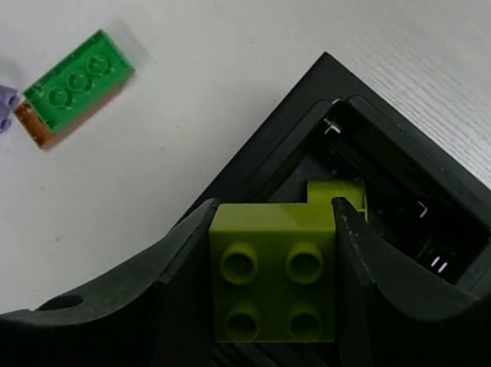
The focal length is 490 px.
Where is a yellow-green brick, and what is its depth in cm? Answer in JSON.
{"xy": [274, 272], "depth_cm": 11.8}
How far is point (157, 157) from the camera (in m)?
0.31
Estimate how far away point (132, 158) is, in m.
0.31
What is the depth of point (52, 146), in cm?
31.5
